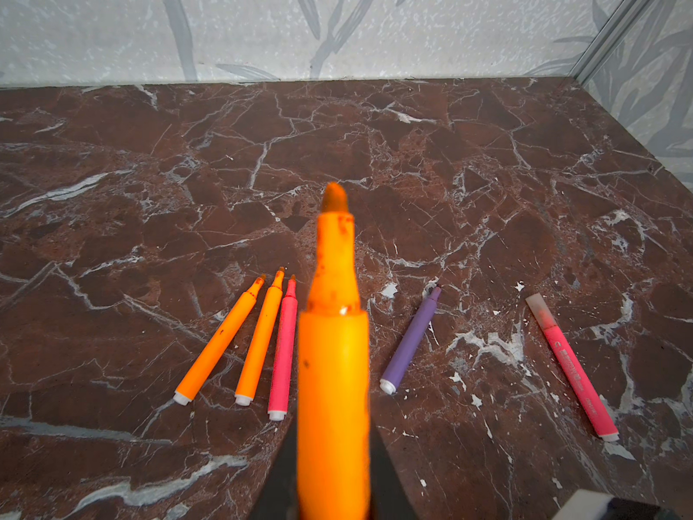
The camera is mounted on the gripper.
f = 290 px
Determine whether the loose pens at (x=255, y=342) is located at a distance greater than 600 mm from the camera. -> no
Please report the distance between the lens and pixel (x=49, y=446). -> 207 mm
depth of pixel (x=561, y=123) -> 539 mm
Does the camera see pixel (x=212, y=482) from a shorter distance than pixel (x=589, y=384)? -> yes
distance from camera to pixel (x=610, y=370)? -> 315 mm
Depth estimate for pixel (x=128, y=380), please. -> 235 mm
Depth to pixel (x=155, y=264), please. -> 287 mm
